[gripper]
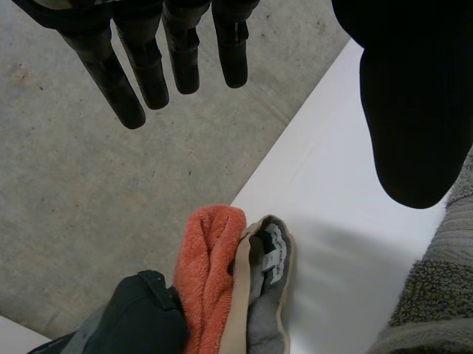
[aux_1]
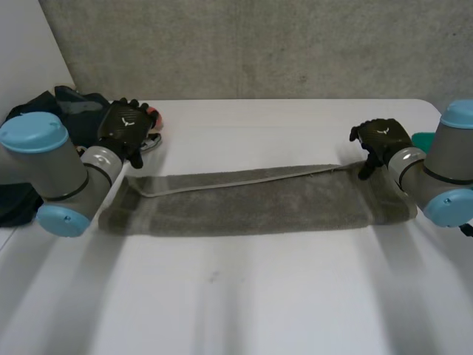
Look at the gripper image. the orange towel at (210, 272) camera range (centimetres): 28.2
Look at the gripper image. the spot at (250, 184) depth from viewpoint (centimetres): 53.6
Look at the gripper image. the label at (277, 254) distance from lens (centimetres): 29.3
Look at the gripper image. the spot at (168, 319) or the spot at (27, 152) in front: spot at (168, 319)
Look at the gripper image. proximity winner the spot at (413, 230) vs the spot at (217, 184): spot at (413, 230)
